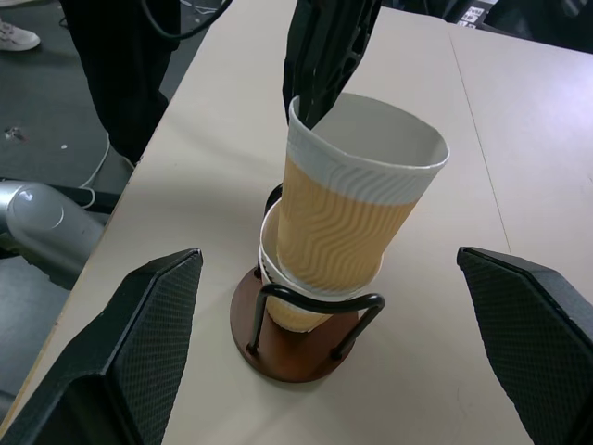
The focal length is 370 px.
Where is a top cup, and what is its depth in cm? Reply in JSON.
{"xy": [359, 171], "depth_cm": 14.1}
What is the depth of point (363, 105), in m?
0.186
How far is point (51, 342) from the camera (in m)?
0.260
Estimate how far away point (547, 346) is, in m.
0.067
